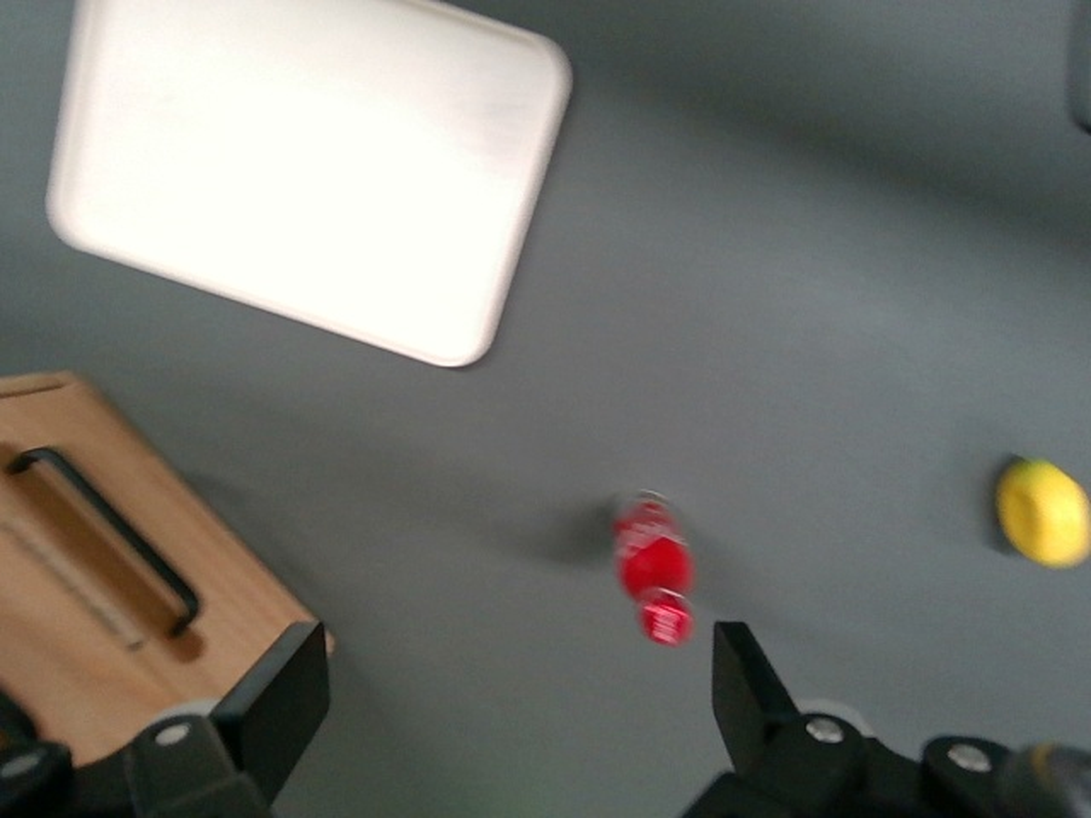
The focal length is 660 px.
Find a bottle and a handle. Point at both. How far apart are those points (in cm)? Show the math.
Bottle: pixel (653, 558), depth ≈ 44.9 cm
Handle: pixel (46, 455), depth ≈ 46.0 cm
Gap in the image plane ≈ 43.2 cm
Depth gap = 46.0 - 44.9 = 1.1 cm
Distance = √(gap in the image plane² + depth gap²) = √(43.2² + 1.1²) = 43.2 cm
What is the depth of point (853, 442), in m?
0.560
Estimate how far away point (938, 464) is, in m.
0.560
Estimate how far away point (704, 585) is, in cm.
59.0
